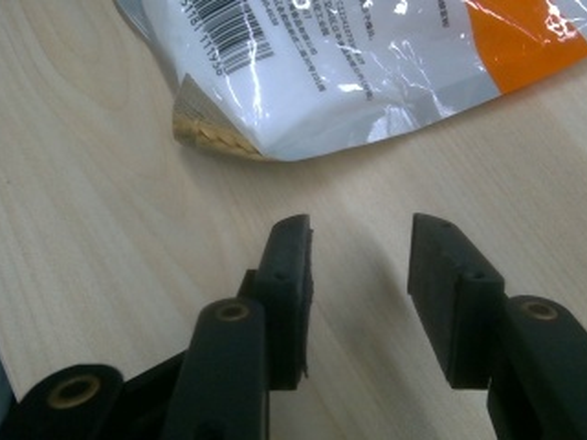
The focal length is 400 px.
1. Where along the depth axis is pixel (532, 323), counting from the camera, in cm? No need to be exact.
approx. 6 cm
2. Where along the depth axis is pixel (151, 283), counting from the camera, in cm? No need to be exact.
approx. 12 cm
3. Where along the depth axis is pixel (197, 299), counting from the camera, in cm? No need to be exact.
approx. 12 cm
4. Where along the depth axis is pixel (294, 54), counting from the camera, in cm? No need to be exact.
approx. 12 cm
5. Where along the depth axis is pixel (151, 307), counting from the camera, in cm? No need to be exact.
approx. 12 cm
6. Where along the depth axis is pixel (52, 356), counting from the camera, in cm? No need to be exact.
approx. 12 cm
